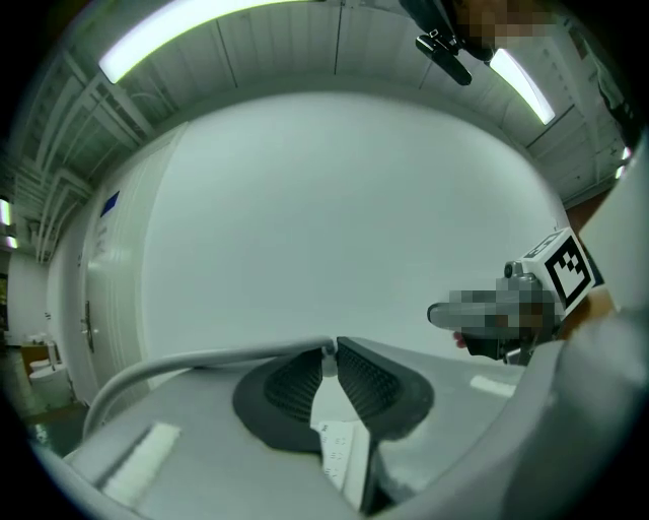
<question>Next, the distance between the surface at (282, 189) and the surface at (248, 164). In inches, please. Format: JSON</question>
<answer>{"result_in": 7.1}</answer>
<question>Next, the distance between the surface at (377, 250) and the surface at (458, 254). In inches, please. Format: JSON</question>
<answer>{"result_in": 11.5}</answer>
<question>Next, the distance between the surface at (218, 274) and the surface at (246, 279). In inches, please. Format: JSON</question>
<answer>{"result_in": 3.6}</answer>
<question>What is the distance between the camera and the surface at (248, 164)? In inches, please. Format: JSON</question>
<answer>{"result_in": 17.5}</answer>
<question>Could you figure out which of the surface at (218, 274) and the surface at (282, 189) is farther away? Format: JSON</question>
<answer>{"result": "surface at (282, 189)"}</answer>
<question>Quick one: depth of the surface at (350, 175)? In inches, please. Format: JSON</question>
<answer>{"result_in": 17.5}</answer>
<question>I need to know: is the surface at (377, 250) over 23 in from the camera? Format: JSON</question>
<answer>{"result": false}</answer>
